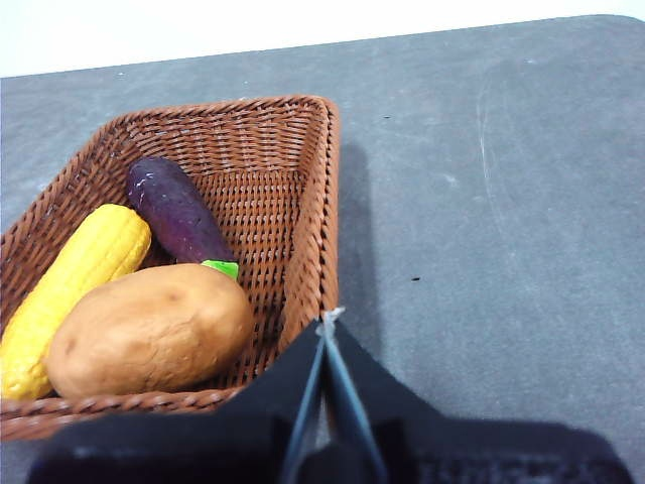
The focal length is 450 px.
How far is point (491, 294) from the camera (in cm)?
27.3
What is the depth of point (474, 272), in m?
0.288
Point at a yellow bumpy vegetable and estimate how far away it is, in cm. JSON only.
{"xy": [71, 287], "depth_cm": 23.4}
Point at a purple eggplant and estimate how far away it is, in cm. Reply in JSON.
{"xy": [176, 212], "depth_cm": 28.4}
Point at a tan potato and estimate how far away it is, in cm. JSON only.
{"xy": [152, 331], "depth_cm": 19.2}
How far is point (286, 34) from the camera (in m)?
0.656
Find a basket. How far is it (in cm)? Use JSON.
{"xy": [313, 193], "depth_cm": 26.7}
